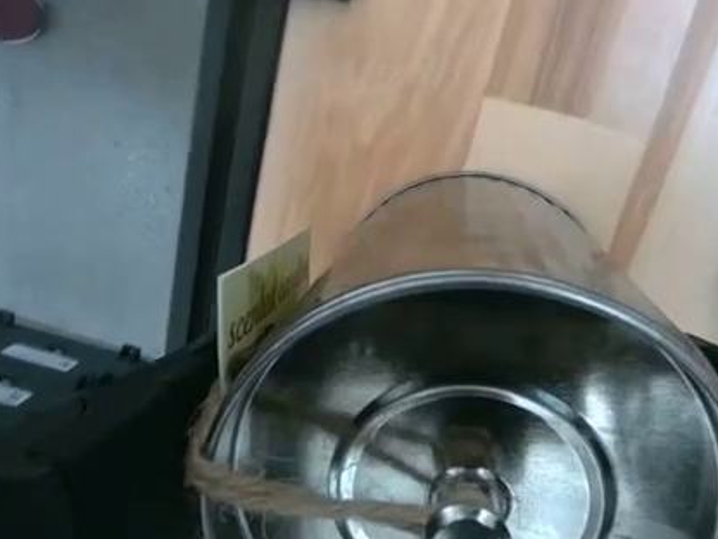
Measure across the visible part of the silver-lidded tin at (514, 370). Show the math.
Real size: about 6.0 cm
Edge pixels: (244, 370), (710, 370)
Apparent size = 710 - 244 = 466 px
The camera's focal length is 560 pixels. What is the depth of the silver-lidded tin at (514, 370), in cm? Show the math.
Distance = focal length * real size / apparent size = 560 * 6.0 / 466 = 7.2 cm
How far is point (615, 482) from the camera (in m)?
0.076
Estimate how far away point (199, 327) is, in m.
0.171
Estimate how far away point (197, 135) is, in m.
0.155
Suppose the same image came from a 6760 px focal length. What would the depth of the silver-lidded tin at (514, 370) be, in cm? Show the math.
Distance = focal length * real size / apparent size = 6760 * 6.0 / 466 = 87.0 cm
